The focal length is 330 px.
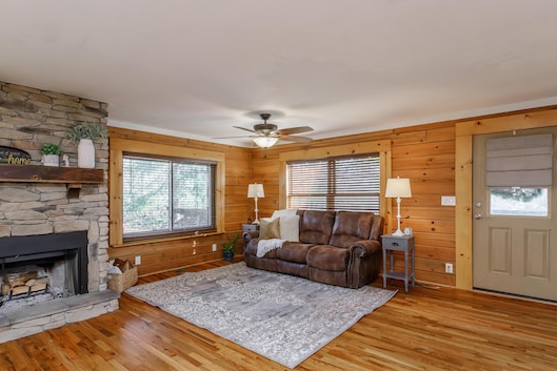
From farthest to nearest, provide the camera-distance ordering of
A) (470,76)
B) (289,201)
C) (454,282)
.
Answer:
(289,201) → (454,282) → (470,76)

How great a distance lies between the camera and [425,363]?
8.26 feet

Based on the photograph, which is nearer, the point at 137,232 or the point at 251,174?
the point at 137,232

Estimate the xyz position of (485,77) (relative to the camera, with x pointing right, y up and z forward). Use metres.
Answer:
(1.92, 1.00, 3.14)

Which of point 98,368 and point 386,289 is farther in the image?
point 386,289

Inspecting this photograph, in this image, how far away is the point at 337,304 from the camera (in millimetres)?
3764

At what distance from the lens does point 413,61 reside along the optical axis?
9.01ft

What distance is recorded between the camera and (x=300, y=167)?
625 centimetres

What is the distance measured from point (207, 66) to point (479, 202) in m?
3.75

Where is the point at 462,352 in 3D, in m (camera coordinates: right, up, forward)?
(1.49, -1.36, 2.70)

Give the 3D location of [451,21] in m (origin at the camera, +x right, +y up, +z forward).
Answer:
(1.08, 1.03, 2.13)

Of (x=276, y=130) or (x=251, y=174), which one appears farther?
(x=251, y=174)

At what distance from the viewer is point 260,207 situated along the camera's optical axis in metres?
6.84

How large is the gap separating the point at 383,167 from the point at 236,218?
3.02 meters

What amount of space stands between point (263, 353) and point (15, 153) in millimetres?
2964

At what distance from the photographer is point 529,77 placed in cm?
318

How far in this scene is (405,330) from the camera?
3.10m

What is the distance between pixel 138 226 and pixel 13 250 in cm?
203

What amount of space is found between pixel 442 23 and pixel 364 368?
8.01 feet

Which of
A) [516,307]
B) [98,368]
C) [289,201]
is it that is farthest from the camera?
[289,201]

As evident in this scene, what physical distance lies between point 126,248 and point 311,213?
298cm

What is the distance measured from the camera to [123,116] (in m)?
4.43

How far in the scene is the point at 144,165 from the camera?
203 inches
